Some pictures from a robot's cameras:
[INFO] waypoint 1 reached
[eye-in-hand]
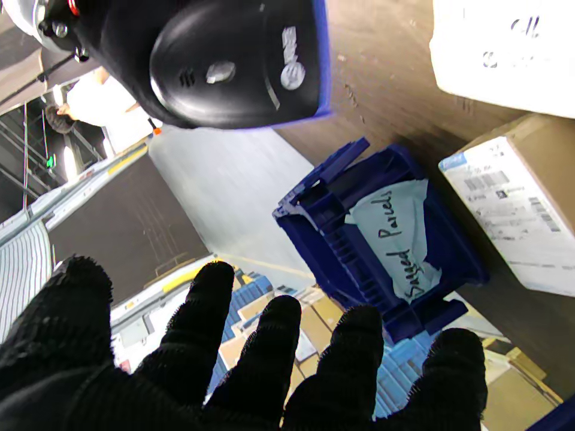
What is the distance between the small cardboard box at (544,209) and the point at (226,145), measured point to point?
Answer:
806 mm
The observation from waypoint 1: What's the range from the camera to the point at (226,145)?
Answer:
936 mm
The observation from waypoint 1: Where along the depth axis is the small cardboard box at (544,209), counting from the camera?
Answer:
236 mm
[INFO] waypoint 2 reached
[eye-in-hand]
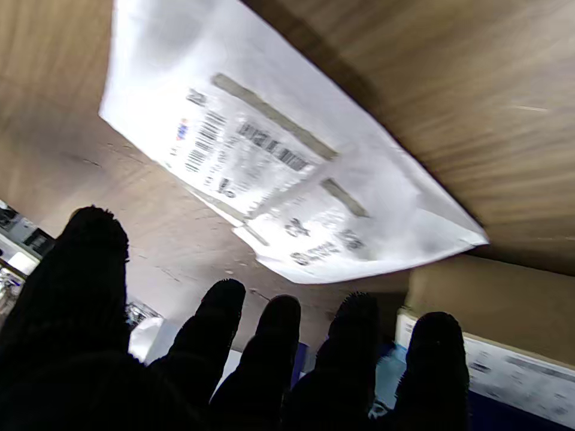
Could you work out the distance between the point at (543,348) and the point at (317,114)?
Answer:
134 mm
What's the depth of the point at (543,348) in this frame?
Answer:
144 mm
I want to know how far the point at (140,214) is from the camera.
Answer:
353 mm
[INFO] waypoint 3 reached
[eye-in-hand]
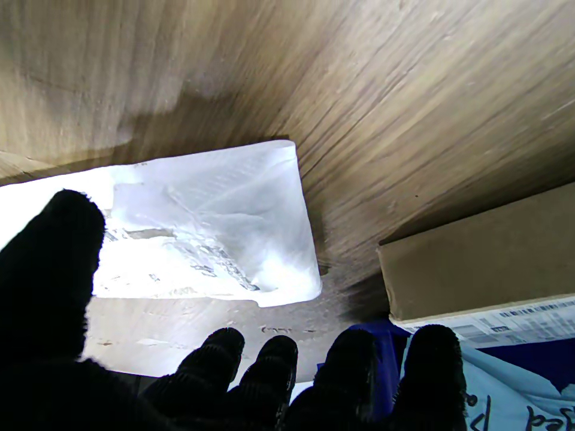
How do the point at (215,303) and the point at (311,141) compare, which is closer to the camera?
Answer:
the point at (311,141)
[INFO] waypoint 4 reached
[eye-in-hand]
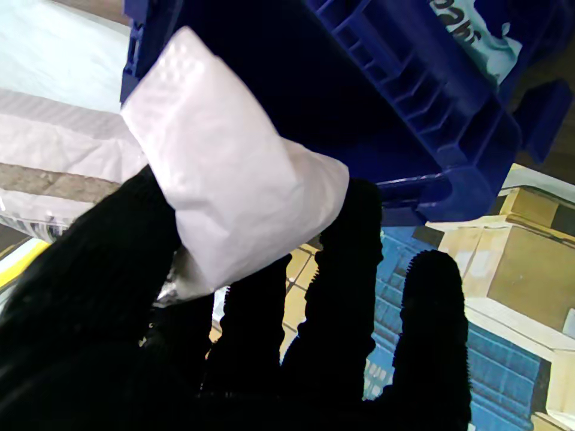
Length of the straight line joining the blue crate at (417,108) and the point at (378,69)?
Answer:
22 mm
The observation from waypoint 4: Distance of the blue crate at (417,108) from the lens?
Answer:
139 mm
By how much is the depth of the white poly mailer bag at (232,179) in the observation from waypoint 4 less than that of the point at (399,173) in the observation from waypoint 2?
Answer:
84 mm
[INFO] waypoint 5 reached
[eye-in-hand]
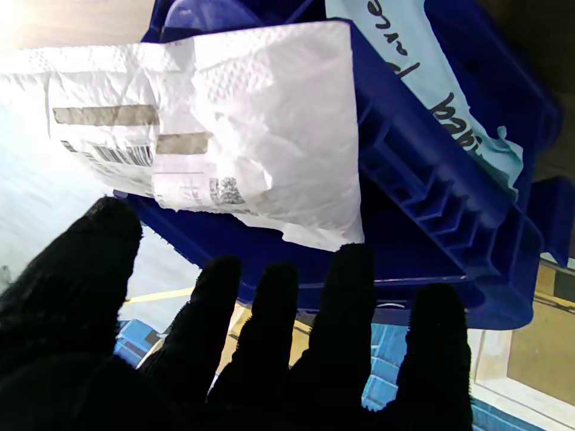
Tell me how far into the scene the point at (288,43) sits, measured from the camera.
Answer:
87 mm
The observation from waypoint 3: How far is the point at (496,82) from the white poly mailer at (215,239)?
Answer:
118 mm
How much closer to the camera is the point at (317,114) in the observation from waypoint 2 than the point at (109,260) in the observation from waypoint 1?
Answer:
629 mm
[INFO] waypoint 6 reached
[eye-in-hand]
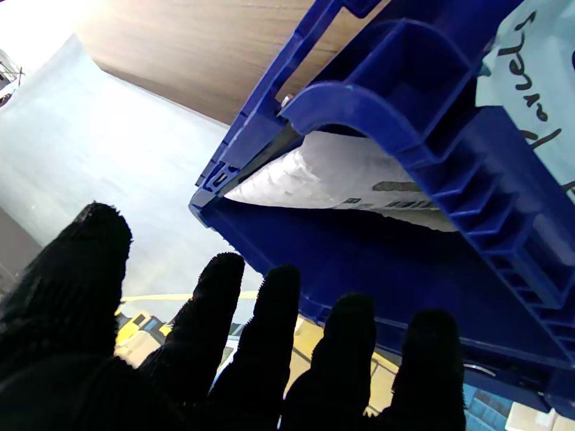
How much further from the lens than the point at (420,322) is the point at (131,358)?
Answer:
231 mm
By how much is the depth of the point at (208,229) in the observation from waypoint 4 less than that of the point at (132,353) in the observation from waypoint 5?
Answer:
234 mm
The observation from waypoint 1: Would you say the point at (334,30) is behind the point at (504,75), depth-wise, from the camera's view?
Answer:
yes
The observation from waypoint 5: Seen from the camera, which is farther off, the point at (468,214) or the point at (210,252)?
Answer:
the point at (210,252)
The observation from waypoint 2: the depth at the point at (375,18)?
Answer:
117 mm
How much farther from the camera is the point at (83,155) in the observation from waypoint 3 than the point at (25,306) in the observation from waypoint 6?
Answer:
80 mm
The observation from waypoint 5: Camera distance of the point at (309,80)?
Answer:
91 mm
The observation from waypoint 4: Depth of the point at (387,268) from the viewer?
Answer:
333 mm
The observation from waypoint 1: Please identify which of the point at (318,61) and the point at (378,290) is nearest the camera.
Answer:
the point at (318,61)
